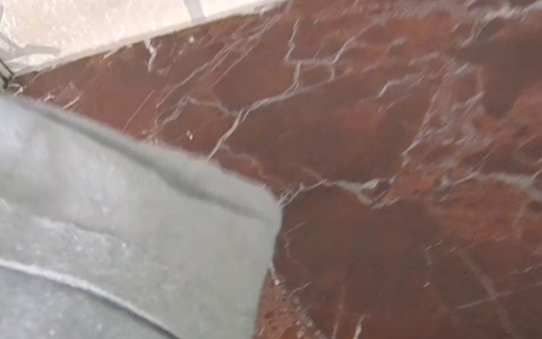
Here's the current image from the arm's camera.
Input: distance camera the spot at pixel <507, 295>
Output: Approximately 11.9 inches
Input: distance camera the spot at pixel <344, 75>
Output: Approximately 17.4 inches
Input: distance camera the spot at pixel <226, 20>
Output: Approximately 21.6 inches
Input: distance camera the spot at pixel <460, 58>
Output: Approximately 16.2 inches
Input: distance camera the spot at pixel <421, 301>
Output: Approximately 12.2 inches
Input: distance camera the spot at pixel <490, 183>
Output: Approximately 13.6 inches
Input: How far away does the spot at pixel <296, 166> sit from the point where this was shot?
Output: Approximately 15.8 inches
